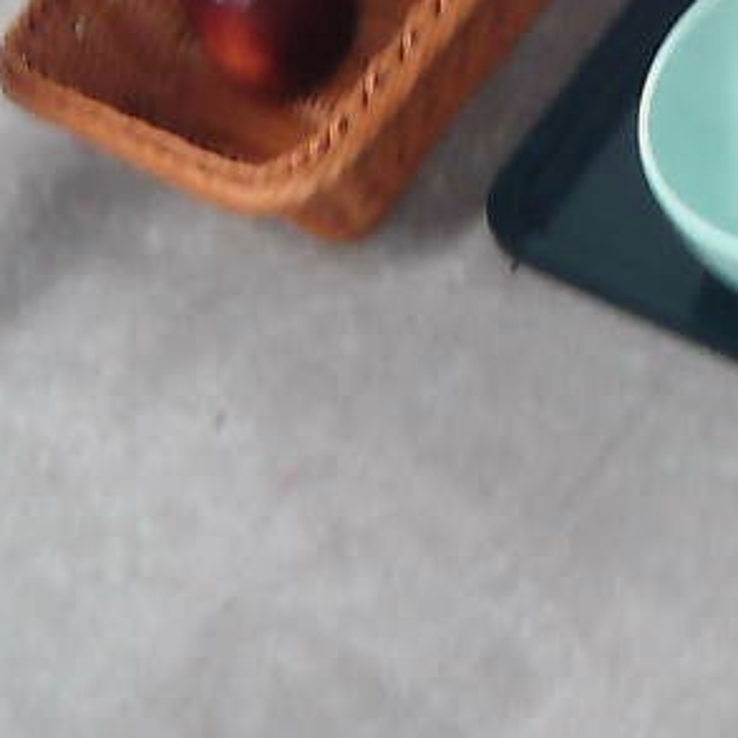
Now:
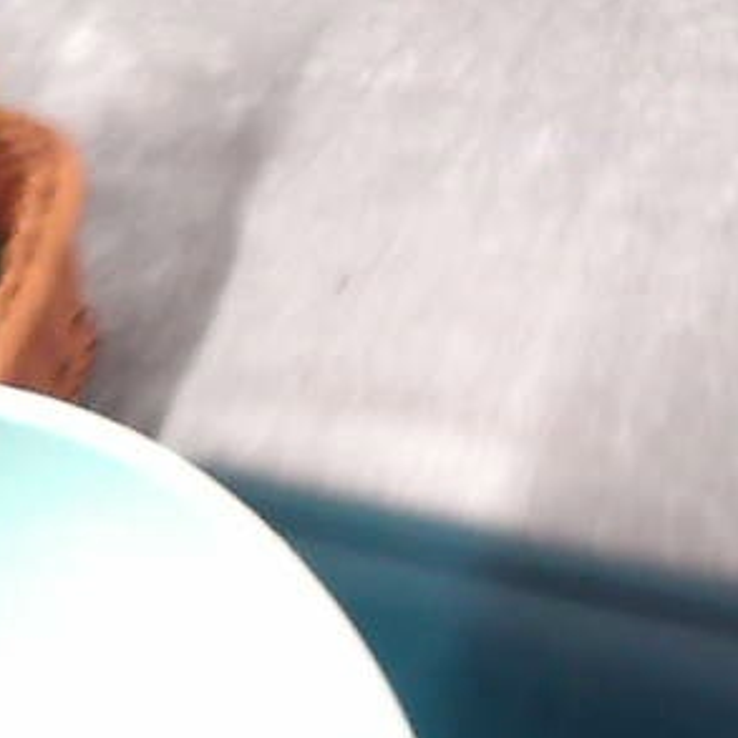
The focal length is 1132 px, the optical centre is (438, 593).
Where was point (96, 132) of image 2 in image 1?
out of view
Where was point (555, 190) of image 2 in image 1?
out of view
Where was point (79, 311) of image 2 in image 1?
out of view
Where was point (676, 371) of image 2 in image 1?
out of view
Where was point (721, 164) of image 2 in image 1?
out of view
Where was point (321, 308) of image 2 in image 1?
out of view
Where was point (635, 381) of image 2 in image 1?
out of view
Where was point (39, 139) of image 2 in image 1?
out of view
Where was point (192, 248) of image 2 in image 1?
out of view
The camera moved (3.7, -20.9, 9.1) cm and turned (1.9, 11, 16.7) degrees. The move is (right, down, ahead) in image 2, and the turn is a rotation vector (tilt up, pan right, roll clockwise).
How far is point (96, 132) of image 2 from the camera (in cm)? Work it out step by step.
Match in image 1: out of view, so can't triangulate
Estimated depth ≈ 41.2 cm
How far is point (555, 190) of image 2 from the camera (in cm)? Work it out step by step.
Match in image 1: out of view, so can't triangulate
Estimated depth ≈ 35.0 cm
